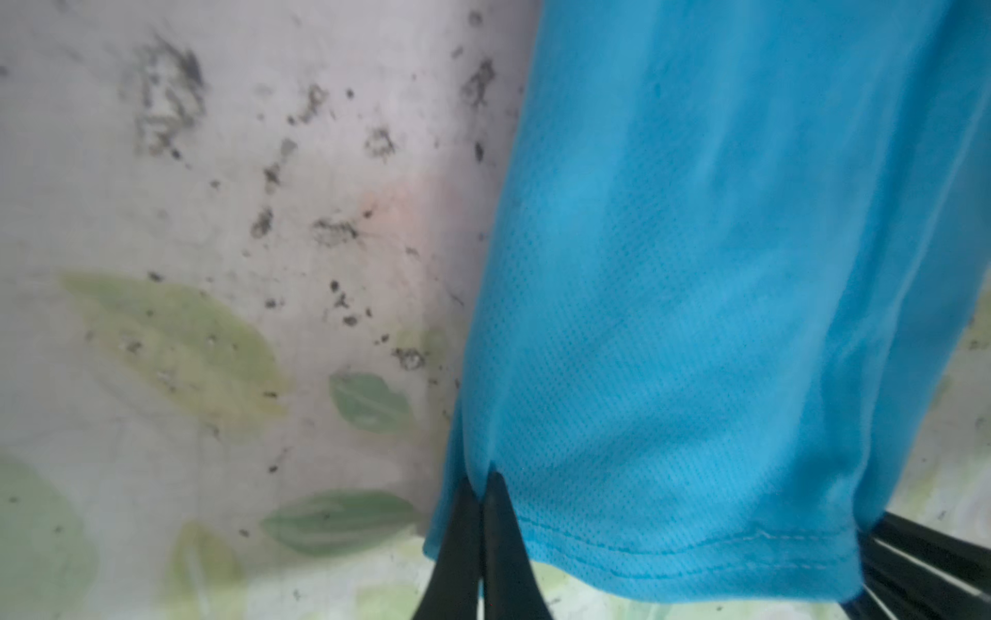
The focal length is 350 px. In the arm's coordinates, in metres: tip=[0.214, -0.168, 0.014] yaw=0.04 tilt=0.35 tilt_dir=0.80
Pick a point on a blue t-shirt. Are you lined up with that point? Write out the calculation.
Blue t-shirt: at (697, 322)
Where the gripper would land: (475, 484)
Gap right in the image ≈ 0.056 m
Gap up in the image ≈ 0.045 m
Image right, in the arm's axes = (cos(yaw), sin(yaw)) = (cos(0.04), sin(0.04)) = (0.999, 0.040)
Image up, in the arm's axes = (-sin(yaw), cos(yaw)) = (-0.040, 0.999)
Move = gap right * image right + gap up * image up = 0.056 * (0.999, 0.040) + 0.045 * (-0.040, 0.999) = (0.054, 0.047) m
Goal = tip + move = (0.214, -0.168) + (0.054, 0.047) = (0.268, -0.121) m
Length of the move = sqrt(0.054^2 + 0.047^2) = 0.072 m
Lined up (within 0.02 m)? 0.072 >= 0.02, so no
